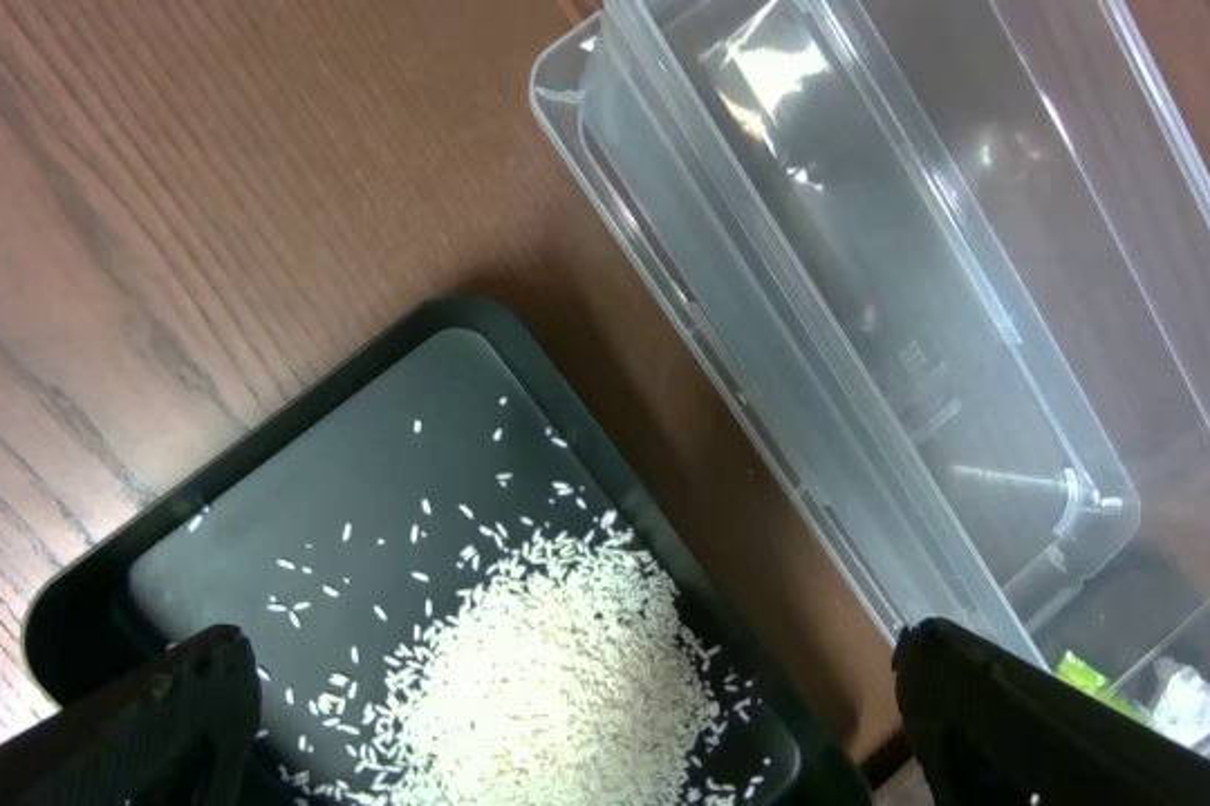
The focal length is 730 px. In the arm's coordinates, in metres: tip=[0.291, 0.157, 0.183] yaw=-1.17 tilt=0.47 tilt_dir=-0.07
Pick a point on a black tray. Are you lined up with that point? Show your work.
Black tray: at (455, 372)
Going straight down, the gripper lands at: (456, 473)
Gap right in the picture ≈ -0.001 m
Gap up in the picture ≈ 0.038 m
Picture right, in the arm's axes = (cos(yaw), sin(yaw)) = (cos(-1.17), sin(-1.17)) = (0.390, -0.921)
Picture up, in the arm's axes = (-sin(yaw), cos(yaw)) = (0.921, 0.390)
Move = gap right · picture right + gap up · picture up = -0.001 · (0.390, -0.921) + 0.038 · (0.921, 0.390) = (0.035, 0.016) m
Target = tip + move = (0.291, 0.157) + (0.035, 0.016) = (0.326, 0.173) m
Distance to move = √(0.035² + 0.016²) = 0.038 m
Lined up (within 0.02 m)? 0.038 ≥ 0.02, so no
